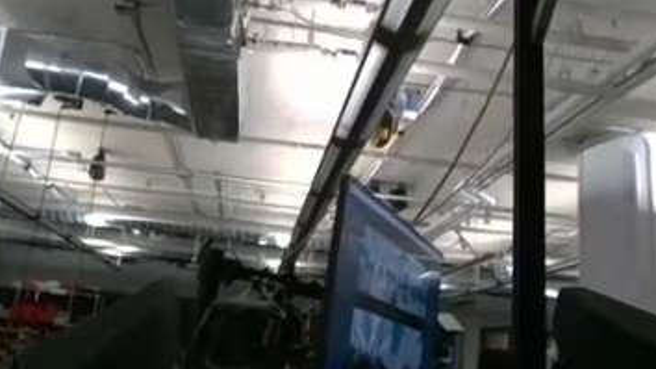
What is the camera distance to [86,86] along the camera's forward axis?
304.0 cm

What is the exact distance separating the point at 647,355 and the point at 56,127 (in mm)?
4480

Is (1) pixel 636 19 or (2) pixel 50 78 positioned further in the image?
(2) pixel 50 78

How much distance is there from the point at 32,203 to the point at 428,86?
10.077 ft

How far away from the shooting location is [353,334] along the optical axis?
0.999 meters

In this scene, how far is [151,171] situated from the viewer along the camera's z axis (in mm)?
4632

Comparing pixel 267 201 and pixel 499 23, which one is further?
pixel 267 201

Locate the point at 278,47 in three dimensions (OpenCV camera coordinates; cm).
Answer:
(-23.9, -65.8, 290.4)

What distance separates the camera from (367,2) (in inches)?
104.17

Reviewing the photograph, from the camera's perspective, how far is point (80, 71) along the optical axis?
2979mm

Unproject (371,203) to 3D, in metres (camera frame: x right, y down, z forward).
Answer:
(0.078, 0.035, 1.100)

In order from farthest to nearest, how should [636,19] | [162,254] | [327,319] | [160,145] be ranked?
[162,254], [160,145], [636,19], [327,319]

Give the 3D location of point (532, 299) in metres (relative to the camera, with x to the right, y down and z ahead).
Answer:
(0.236, 0.133, 0.693)

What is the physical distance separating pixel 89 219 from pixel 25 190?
516 mm

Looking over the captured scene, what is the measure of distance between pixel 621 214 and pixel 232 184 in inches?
108.12

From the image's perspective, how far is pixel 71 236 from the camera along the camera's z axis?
14.611ft

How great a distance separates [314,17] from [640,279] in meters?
2.153

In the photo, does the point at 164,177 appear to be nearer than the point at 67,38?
No

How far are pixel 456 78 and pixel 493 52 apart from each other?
0.877 ft

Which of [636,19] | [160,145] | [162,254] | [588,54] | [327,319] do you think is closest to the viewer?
[327,319]

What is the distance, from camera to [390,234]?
117.3 centimetres

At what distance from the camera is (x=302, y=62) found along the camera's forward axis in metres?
3.088

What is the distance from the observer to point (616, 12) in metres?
2.627
